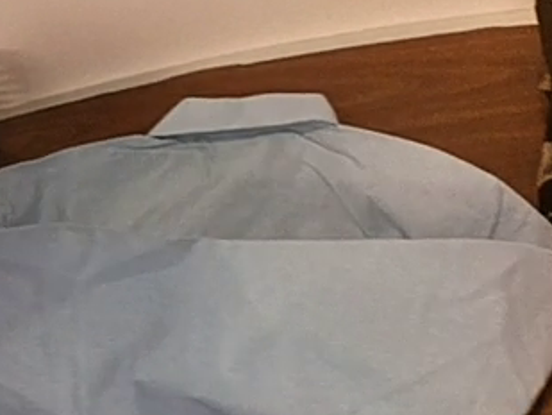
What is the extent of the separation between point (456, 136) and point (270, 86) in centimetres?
16.8

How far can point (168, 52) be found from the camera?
0.577 meters

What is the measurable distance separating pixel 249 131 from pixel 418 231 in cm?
15.4

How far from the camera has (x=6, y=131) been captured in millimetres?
642

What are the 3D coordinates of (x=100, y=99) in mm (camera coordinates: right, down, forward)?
(-176, -112, 593)

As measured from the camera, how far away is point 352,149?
0.394 m

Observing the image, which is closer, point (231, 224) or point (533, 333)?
point (533, 333)

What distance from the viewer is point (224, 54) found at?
56.1cm

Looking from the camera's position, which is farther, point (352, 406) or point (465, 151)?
point (465, 151)

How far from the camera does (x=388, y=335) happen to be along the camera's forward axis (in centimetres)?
23.4

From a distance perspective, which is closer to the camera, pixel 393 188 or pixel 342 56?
pixel 393 188

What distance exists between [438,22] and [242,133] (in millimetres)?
188

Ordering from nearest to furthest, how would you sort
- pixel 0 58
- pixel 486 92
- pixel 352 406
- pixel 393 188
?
pixel 352 406 < pixel 393 188 < pixel 486 92 < pixel 0 58

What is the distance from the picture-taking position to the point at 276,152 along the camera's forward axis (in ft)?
1.398

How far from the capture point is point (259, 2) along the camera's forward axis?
20.00 inches

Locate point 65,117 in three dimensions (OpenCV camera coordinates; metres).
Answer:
(-0.218, -0.097, 0.603)

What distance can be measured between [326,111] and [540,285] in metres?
0.228

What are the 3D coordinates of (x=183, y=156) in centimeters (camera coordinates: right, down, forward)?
(-7.1, -3.9, 46.1)

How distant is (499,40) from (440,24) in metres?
0.056

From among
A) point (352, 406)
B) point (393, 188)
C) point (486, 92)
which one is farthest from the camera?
point (486, 92)

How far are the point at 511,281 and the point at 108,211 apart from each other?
0.327m

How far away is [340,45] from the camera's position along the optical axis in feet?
1.635

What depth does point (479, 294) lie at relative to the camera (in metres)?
0.234
